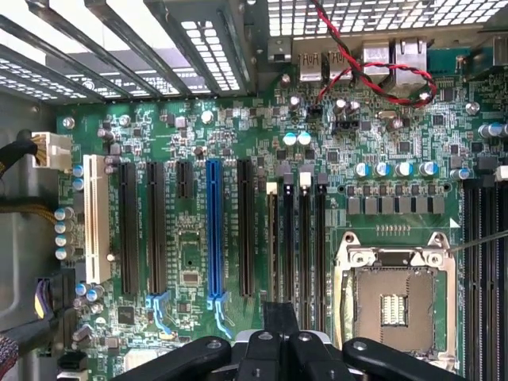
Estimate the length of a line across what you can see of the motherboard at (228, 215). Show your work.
Real size ~ 28.7 cm
Endpoints: (60, 218), (498, 212)
Apparent size = sqrt((498 - 60)**2 + (218 - 212)**2) = 438 px
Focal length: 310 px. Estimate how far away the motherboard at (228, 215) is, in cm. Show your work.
Distance from the camera = focal length * real size / apparent size = 310 * 28.7 / 438 = 20.3 cm
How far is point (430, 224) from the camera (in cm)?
20.1
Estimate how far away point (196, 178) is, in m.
0.215
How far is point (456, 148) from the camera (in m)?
0.198
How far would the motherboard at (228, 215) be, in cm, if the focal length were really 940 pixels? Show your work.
Distance from the camera = focal length * real size / apparent size = 940 * 28.7 / 438 = 61.6 cm
